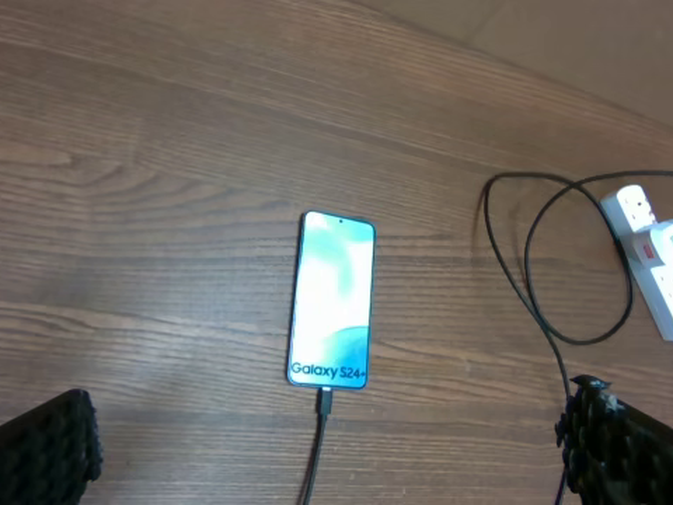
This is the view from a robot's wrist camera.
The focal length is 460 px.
Prompt: How much more forward travel do the fingers need to be level with the phone near <335, 258>?
A. 2.9 in
B. 12.3 in
C. 6.0 in
Response: B. 12.3 in

Prompt: Side offset from my fingertips to the phone near <335, 258> in inches?
Response: Right by 0.7 in.

